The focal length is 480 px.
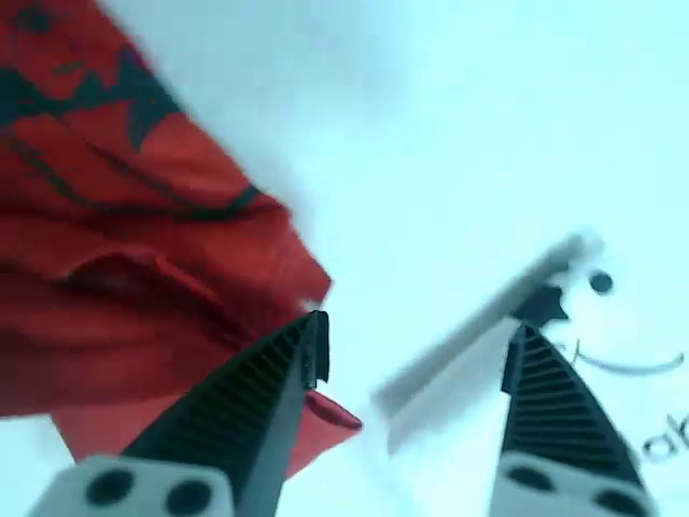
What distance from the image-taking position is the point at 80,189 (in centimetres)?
16.0

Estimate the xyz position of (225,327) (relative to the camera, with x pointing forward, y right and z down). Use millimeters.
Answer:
(163, -44, 23)

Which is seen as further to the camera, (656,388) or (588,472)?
(656,388)

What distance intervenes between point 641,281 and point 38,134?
242 mm

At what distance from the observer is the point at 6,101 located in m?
0.15

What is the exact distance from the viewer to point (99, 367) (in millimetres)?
153

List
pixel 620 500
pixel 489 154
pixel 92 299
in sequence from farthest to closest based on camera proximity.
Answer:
1. pixel 489 154
2. pixel 92 299
3. pixel 620 500

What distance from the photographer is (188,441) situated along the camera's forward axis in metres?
0.09

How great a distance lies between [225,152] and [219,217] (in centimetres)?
2.2

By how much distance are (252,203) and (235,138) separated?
28 mm

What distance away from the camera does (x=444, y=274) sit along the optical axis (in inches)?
7.95

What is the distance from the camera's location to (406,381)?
0.686 feet

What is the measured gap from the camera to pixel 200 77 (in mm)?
168

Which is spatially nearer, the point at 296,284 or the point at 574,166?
the point at 296,284

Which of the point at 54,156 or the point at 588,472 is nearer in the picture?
the point at 588,472

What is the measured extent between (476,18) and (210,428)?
0.17m

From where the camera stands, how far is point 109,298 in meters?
0.16

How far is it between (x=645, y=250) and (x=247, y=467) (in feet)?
0.67

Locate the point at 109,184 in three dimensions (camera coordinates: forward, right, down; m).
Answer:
(0.161, -0.081, -0.024)

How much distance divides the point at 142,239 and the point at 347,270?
0.08 metres

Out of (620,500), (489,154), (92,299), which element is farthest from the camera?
(489,154)

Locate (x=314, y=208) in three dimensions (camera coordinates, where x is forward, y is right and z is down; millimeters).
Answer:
(186, -16, -19)

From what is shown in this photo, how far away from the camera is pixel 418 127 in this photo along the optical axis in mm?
187
